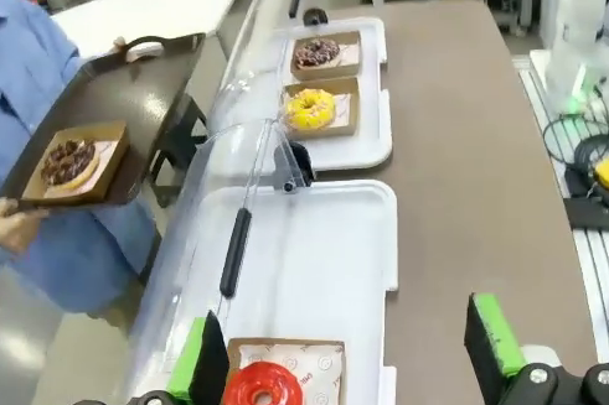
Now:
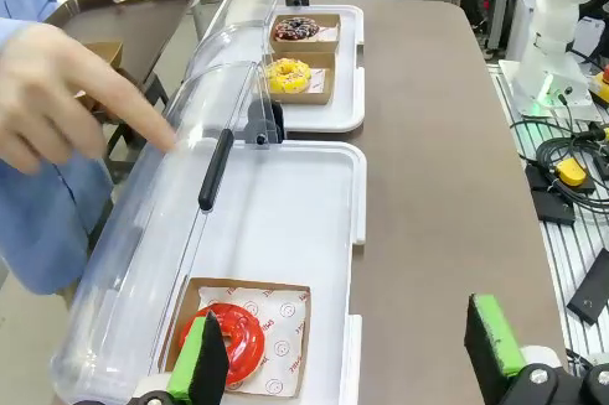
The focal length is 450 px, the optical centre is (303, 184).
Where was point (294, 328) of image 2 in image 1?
[332, 381]
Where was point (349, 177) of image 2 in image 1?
[379, 217]
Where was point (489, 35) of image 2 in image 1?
[520, 12]
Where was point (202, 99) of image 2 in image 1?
[218, 173]
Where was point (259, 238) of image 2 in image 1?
[294, 290]
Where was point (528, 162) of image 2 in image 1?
[567, 167]
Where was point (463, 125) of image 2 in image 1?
[494, 143]
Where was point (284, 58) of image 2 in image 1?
[307, 89]
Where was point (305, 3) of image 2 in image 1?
[324, 20]
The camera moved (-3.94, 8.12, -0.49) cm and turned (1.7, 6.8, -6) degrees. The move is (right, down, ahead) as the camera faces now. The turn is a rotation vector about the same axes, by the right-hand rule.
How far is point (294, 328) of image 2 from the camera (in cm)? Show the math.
In image 1: (332, 381)
Lens distortion: too large to triangulate
Estimated depth ≈ 48.4 cm
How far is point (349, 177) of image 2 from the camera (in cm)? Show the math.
In image 1: (379, 217)
Lens distortion: small
With the camera's turn undone = (379, 217) rotated by (-1.7, -6.8, 6) degrees = (321, 235)
Disparity in y = 235 - 177 = 58 px
Pixels from centre = 235 - 184 = 51 px
Depth = (focal length · move down - pixels from centre · move ahead) / disparity = (450 · 8.12 - 51 · (-0.49)) / 58 = (3654 - (-24.99)) / 58 = 3678.99 / 58 = 63.4 cm
